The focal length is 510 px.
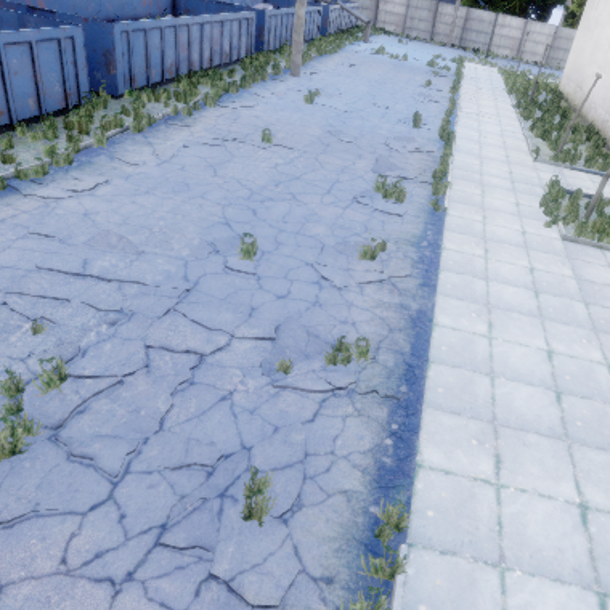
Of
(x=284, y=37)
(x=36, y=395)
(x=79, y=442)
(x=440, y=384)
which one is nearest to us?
(x=79, y=442)

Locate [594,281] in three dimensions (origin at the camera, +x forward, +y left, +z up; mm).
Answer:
(10383, -6339, 501)

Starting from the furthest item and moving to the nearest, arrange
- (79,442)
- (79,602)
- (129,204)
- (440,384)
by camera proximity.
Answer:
(129,204) > (440,384) > (79,442) > (79,602)

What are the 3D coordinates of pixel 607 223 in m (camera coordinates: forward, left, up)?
(12.28, -7.92, 2.11)

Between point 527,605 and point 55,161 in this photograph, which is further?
point 55,161

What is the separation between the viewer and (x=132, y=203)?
11182mm

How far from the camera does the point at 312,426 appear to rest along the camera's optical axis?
655 centimetres

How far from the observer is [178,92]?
17747 millimetres

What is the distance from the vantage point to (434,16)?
47054 mm

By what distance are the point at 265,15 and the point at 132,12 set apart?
6.60m

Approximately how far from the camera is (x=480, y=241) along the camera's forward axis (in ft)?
37.6

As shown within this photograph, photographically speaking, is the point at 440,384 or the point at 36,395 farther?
the point at 440,384

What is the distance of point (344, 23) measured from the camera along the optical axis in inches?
1678

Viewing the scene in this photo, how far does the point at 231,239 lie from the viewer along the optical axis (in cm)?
1017

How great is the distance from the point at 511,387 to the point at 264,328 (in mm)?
3823

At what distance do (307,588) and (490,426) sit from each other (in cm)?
317

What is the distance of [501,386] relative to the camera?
740cm

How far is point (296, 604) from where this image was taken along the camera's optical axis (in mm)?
4851

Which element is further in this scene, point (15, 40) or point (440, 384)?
point (15, 40)

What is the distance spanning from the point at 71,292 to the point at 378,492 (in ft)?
17.9

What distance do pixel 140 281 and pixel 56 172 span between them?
193 inches

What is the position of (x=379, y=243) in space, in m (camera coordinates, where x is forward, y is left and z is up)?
(9.95, -1.51, 1.23)

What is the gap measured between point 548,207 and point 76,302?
1126cm
